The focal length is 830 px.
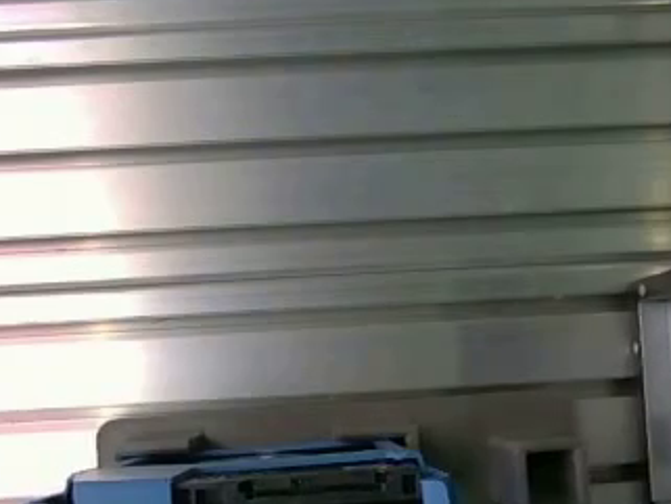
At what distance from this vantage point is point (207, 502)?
217mm

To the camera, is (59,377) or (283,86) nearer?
(59,377)

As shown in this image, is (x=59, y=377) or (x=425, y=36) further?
(x=425, y=36)

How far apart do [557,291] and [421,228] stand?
2.76 inches

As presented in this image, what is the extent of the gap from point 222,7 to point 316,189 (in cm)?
9.7

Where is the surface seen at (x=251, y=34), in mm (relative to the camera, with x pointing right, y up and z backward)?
(-39, 101, -404)

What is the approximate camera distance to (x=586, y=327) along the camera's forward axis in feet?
1.264

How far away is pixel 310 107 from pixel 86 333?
14.8cm

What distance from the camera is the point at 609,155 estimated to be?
0.400m

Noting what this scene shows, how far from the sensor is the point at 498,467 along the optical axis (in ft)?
1.161

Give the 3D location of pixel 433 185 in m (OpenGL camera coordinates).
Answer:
(0.046, 0.030, -0.394)

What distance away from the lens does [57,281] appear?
0.383m

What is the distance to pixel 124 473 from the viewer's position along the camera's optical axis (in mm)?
233

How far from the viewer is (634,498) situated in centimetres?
37.3

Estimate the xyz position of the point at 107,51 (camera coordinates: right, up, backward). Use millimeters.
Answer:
(-107, 93, -400)

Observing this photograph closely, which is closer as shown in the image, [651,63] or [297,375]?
[297,375]

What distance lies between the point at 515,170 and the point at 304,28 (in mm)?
120

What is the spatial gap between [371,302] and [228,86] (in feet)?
0.396

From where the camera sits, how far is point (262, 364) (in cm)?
37.8

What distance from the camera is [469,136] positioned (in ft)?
1.309

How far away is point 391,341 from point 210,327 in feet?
0.277
